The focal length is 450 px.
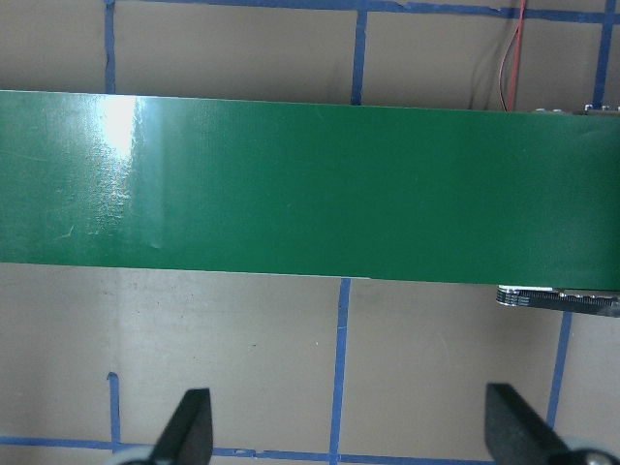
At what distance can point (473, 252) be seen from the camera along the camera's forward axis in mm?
392

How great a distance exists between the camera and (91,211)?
389mm

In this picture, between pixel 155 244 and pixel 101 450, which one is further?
pixel 101 450

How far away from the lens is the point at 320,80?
438 mm

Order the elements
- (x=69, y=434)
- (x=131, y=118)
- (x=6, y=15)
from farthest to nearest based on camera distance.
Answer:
1. (x=69, y=434)
2. (x=6, y=15)
3. (x=131, y=118)

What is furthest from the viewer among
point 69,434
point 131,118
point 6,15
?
point 69,434

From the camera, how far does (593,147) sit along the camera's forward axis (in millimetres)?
377

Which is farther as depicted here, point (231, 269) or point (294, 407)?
point (294, 407)

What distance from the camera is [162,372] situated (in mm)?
492

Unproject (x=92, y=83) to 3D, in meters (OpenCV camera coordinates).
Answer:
(-0.215, -0.146, 0.441)

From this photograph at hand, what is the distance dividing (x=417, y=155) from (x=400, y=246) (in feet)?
0.258

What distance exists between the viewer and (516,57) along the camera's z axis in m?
0.433

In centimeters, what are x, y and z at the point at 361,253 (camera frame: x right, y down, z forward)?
(4.3, 1.8, 39.2)

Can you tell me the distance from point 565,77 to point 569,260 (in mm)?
181

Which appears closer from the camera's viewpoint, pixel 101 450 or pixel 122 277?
pixel 122 277

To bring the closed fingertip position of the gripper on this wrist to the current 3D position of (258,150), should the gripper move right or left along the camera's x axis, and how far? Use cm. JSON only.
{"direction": "left", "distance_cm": 5.7}

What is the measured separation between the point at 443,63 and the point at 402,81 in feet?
0.139

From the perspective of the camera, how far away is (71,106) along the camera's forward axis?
374mm

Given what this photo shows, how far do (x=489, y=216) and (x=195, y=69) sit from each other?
0.307 m

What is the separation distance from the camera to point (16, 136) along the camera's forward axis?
0.378 metres

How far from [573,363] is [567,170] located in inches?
9.11

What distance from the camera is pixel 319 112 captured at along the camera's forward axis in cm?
37.2

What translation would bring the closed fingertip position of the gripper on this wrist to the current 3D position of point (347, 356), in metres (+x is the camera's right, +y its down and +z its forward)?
(0.026, 0.076, 0.326)

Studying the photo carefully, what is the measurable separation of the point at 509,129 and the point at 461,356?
0.810ft

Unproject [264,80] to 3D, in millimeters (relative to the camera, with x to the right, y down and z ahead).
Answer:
(-46, -148, 439)

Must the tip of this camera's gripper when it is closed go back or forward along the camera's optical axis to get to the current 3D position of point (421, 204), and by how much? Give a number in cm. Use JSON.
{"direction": "forward", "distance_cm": 22.5}

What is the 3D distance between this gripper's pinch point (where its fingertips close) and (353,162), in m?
0.249
